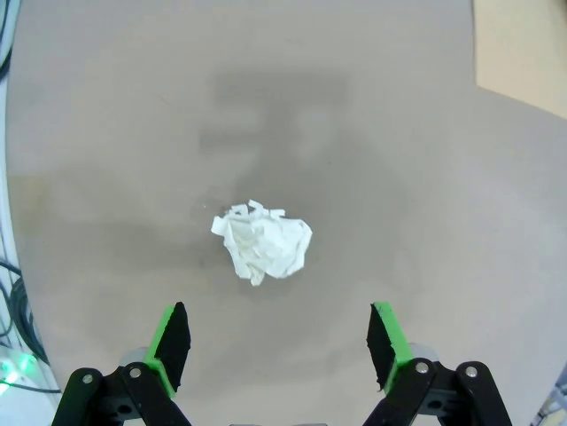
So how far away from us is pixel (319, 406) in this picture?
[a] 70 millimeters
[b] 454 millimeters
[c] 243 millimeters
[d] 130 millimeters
c

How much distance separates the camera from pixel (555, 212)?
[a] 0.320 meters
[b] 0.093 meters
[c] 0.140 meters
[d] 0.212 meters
d

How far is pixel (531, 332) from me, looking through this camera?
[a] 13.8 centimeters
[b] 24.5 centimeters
b

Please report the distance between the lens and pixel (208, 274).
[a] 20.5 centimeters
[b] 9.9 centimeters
a

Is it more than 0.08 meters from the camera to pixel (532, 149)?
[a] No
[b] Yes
b

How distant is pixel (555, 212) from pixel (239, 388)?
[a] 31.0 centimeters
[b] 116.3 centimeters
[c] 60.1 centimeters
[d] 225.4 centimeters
a

